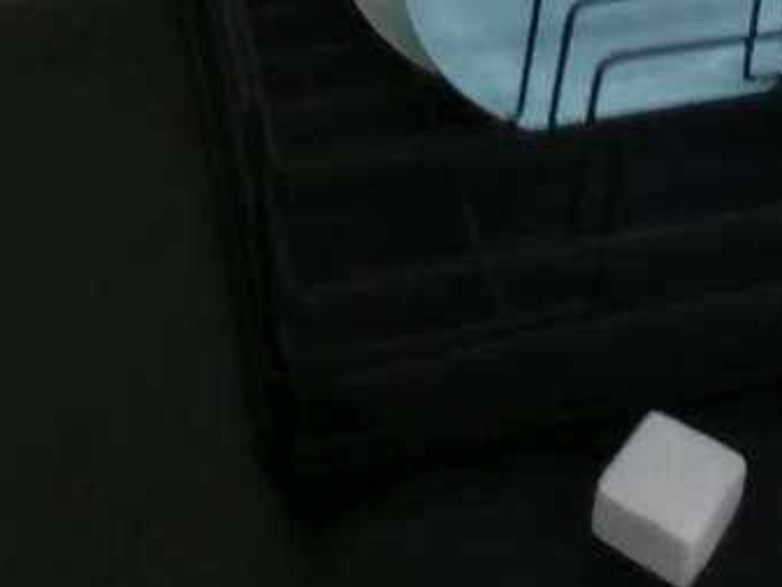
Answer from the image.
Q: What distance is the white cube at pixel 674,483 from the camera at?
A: Approx. 430 mm
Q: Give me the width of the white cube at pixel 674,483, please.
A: Approx. 42 mm
